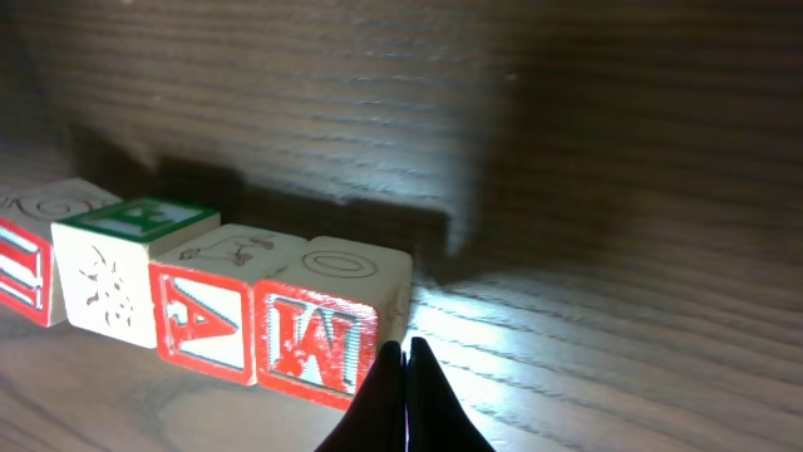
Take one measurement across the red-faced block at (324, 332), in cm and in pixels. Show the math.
Actual size ≈ 4.1 cm
Opposite edges: (312, 399), (343, 240)
Size in pixels = √((343 − 312)² + (399 − 240)²) = 162 px
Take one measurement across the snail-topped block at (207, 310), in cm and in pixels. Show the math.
Actual size ≈ 4.0 cm
Opposite edges: (187, 367), (237, 225)
Size in pixels = √((237 − 187)² + (367 − 225)²) = 151 px
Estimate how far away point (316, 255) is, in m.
0.105
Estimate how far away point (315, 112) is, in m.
0.107
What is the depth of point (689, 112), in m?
0.085
